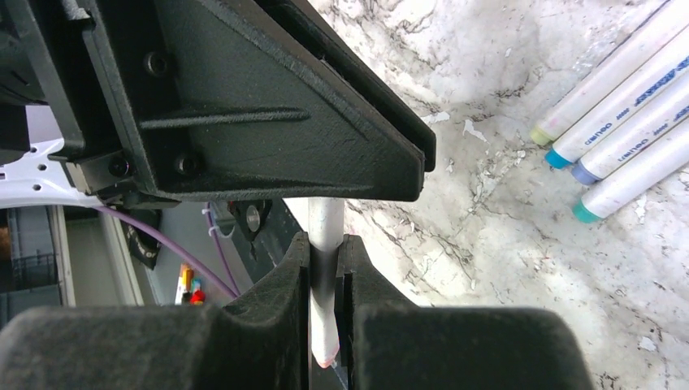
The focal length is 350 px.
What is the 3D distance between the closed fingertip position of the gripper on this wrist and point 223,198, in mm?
55

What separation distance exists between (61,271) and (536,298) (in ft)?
7.90

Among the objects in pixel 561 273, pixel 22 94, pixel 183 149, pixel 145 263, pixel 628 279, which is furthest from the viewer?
pixel 145 263

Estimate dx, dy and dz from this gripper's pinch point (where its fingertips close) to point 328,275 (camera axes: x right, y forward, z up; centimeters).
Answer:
(0.1, -3.4, -0.7)

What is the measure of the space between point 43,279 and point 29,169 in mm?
2084

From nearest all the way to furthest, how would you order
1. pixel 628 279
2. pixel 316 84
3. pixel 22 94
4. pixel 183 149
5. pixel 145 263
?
1. pixel 316 84
2. pixel 183 149
3. pixel 22 94
4. pixel 628 279
5. pixel 145 263

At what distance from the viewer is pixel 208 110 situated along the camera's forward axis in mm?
100

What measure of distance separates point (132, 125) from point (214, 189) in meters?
0.03

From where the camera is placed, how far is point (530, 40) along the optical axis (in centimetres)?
17.8

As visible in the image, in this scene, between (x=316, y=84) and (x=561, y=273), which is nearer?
(x=316, y=84)

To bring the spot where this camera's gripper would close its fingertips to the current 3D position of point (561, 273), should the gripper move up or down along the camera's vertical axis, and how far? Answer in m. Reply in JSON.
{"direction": "down", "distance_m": 0.020}

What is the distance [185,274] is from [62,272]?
1.84m

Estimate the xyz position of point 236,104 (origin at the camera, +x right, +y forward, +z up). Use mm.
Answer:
(-31, 98, 26)

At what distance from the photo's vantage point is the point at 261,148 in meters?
0.10

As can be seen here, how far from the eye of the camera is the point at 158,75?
9.6 centimetres

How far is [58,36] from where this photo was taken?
0.299ft

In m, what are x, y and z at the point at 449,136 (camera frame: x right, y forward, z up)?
(0.064, 0.218, 0.038)

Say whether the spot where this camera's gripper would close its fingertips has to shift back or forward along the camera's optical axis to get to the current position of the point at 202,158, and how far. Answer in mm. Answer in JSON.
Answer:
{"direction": "back", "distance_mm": 39}

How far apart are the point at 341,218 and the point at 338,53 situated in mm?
60

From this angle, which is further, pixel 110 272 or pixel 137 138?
pixel 110 272

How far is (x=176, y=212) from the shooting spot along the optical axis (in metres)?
0.63

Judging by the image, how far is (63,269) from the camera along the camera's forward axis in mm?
1912

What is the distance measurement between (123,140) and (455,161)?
0.574 ft

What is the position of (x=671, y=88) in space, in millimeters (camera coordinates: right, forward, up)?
(124, 133, 41)

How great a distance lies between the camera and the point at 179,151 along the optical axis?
0.11 meters

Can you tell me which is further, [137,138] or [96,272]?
[96,272]

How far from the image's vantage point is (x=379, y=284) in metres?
0.09
